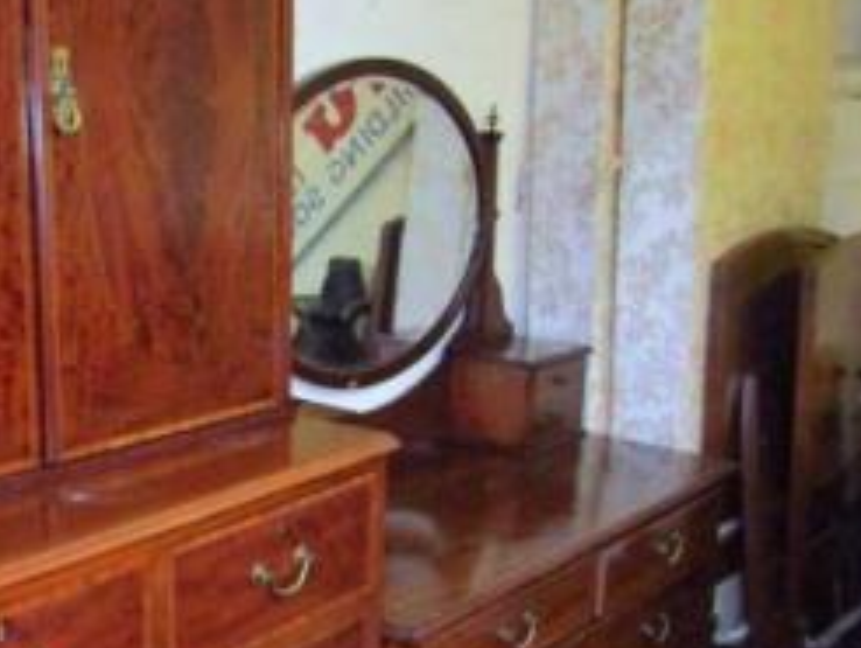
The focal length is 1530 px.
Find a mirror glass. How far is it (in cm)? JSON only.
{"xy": [379, 218], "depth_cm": 284.5}
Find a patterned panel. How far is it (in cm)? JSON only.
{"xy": [663, 190], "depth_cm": 313.7}
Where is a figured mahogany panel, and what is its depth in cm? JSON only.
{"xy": [159, 64], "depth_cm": 190.4}
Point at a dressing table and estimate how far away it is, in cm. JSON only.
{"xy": [491, 537], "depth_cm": 257.1}
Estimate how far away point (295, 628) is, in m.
2.00
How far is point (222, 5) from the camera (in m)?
1.96
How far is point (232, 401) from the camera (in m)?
2.06
